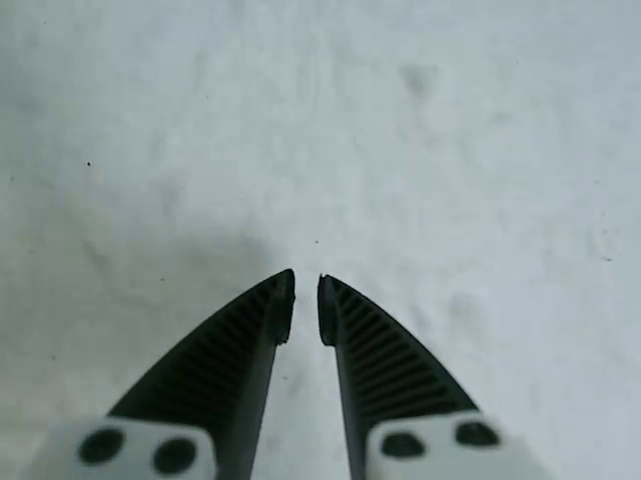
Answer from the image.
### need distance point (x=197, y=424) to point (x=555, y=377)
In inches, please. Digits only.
5.3

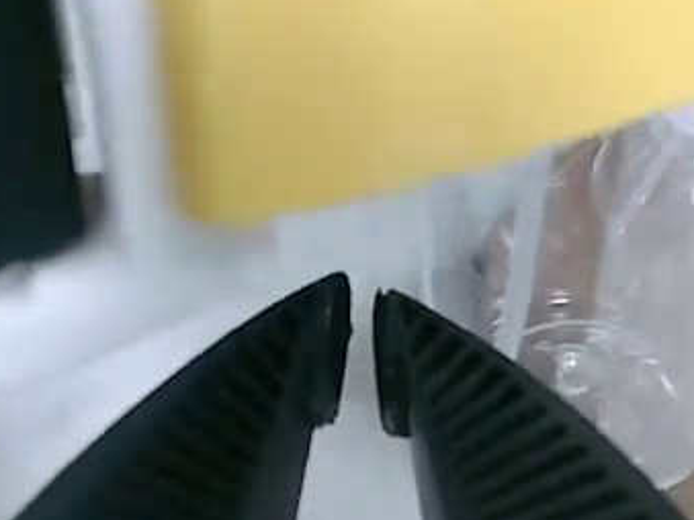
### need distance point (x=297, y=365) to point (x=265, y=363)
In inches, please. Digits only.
0.2

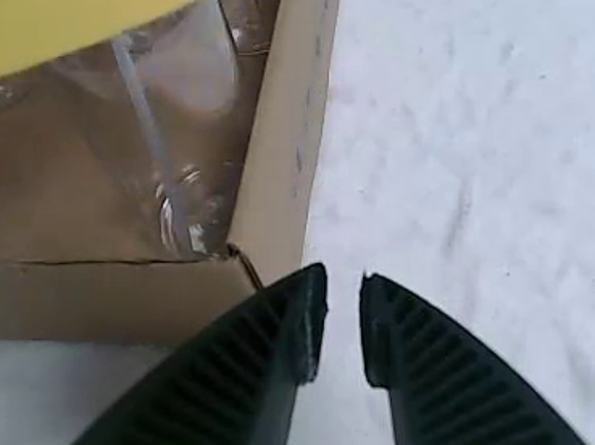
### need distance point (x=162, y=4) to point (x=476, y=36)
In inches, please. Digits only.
6.9

